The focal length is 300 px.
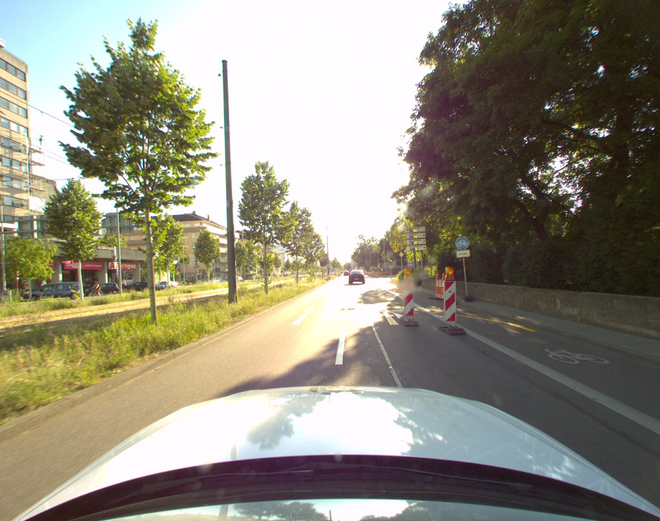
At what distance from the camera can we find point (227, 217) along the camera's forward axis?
12243 millimetres

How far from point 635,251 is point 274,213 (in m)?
13.8

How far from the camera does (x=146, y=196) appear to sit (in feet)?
24.2

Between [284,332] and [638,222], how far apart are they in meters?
8.99

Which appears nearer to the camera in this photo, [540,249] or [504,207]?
[540,249]

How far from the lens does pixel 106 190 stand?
273 inches

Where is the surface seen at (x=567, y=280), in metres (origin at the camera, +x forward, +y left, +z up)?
(10.24, -7.97, -0.66)

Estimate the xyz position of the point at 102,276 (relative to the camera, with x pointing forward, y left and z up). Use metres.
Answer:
(45.54, 34.04, -2.40)

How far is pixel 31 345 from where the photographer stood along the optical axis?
255 inches

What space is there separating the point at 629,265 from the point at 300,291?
1672 centimetres

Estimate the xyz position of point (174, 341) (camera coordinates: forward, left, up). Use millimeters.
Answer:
(6232, 3218, -1650)

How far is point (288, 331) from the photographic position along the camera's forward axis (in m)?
7.96

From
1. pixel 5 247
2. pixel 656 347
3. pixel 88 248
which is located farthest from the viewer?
pixel 5 247

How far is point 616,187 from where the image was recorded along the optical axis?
27.5ft

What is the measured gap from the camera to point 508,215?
14.5 meters

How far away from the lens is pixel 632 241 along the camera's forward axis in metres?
8.79

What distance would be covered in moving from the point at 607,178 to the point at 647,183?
1957mm

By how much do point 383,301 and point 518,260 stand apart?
20.1ft

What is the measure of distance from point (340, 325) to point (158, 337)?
4651 millimetres

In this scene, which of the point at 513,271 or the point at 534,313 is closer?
the point at 534,313

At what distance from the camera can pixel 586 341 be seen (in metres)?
6.23

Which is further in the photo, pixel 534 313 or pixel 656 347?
pixel 534 313

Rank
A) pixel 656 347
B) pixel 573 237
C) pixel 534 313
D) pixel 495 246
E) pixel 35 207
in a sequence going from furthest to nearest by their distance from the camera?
pixel 35 207 → pixel 495 246 → pixel 573 237 → pixel 534 313 → pixel 656 347
